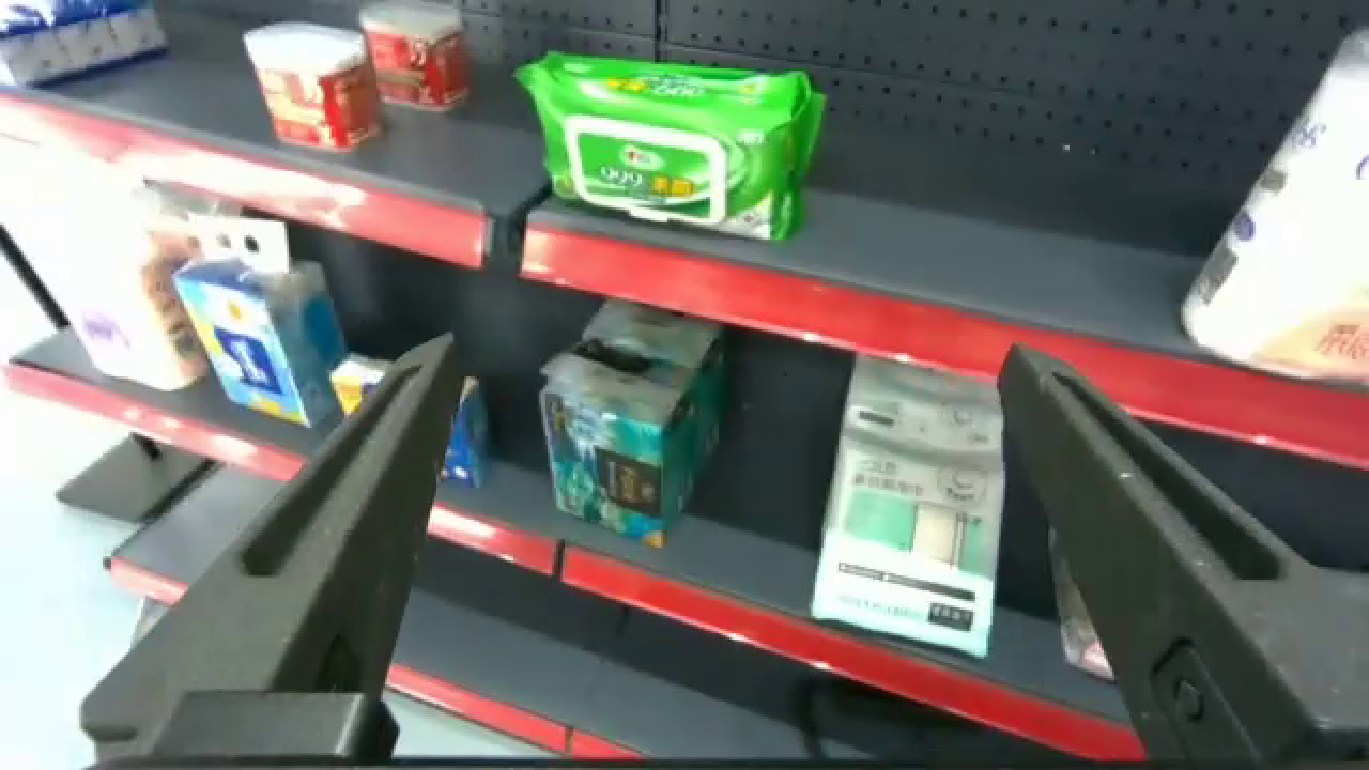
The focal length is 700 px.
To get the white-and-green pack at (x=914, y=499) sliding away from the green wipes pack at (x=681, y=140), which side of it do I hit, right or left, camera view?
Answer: Left
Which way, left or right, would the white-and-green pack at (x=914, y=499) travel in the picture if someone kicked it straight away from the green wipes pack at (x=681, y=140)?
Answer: Right
